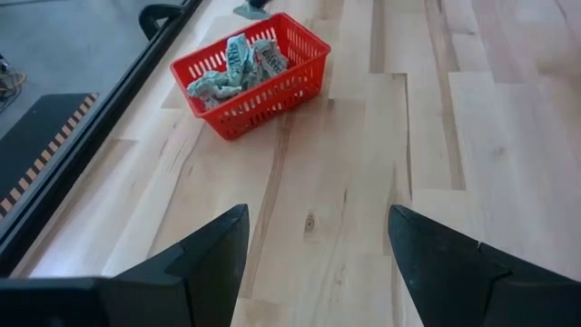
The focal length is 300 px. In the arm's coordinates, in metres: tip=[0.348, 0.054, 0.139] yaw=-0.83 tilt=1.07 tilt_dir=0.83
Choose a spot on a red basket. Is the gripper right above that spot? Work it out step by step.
Red basket: at (289, 89)
Going straight down, the gripper lands at: (338, 313)
Error right in the picture ~ -0.029 m
Error up in the picture ~ 0.205 m
Picture right, in the arm's axes = (cos(yaw), sin(yaw)) = (cos(-0.83), sin(-0.83)) = (0.675, -0.738)
Picture up, in the arm's axes = (-sin(yaw), cos(yaw)) = (0.738, 0.675)
Move = error right * picture right + error up * picture up = -0.029 * (0.675, -0.738) + 0.205 * (0.738, 0.675) = (0.132, 0.160) m
Goal = tip + move = (0.348, 0.054) + (0.132, 0.160) = (0.480, 0.214) m
Distance to move = sqrt(0.132**2 + 0.160**2) = 0.207 m
Lined up (within 0.02 m)? 0.207 >= 0.02, so no
